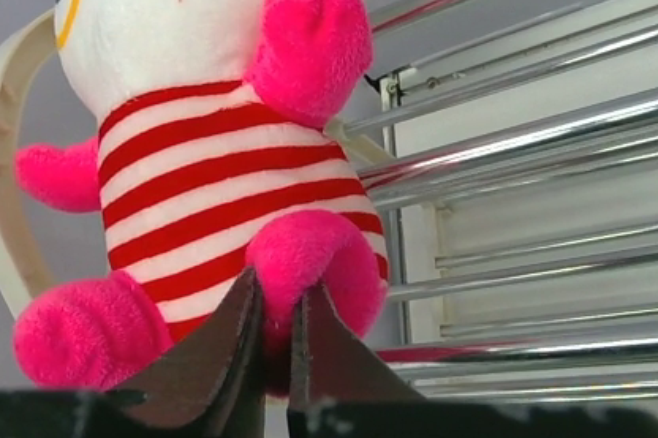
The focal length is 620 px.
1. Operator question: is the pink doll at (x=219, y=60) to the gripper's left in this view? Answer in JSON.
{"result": true}
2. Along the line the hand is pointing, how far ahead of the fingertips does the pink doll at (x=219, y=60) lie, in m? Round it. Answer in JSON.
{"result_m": 0.04}
